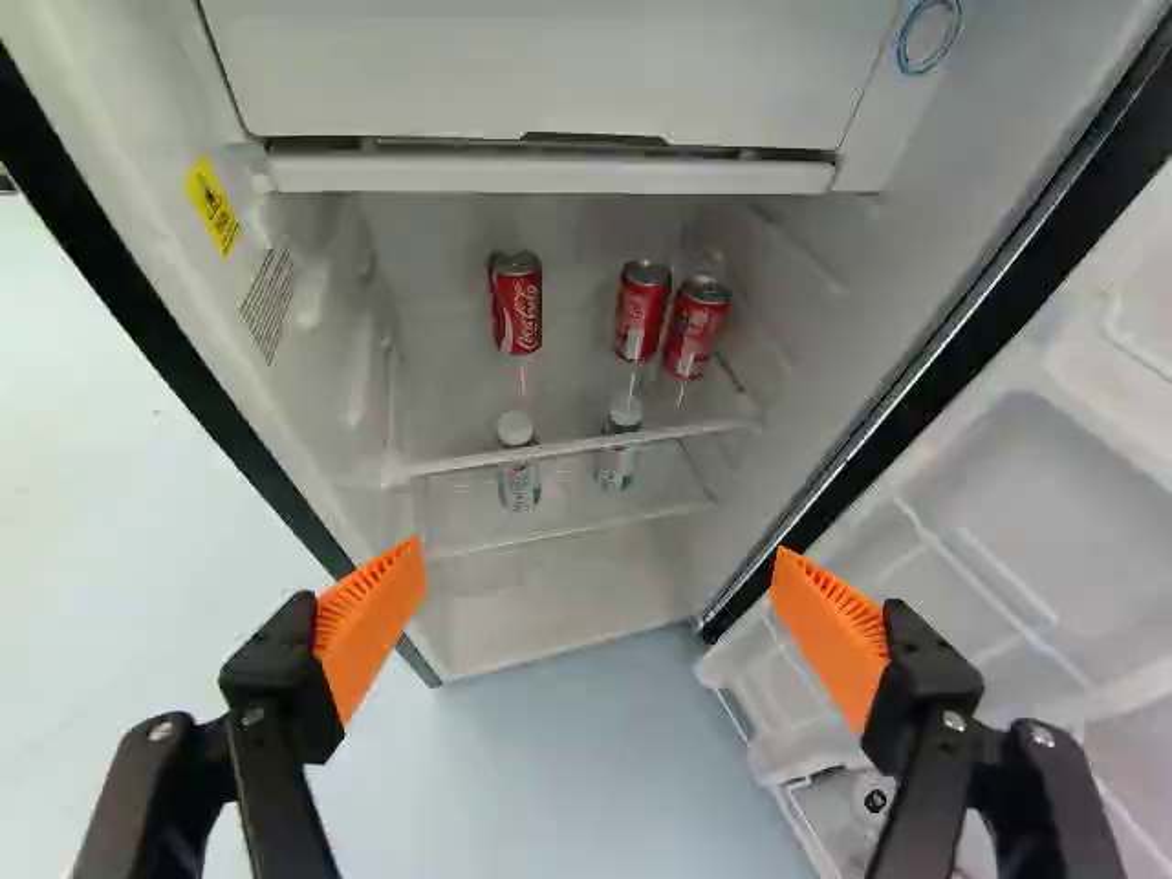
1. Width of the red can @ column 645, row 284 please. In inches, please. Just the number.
2
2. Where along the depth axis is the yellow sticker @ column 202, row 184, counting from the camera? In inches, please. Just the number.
7
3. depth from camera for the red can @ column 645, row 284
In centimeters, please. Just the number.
46
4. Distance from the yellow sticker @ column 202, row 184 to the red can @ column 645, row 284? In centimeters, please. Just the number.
36
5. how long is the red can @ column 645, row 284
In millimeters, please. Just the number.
111
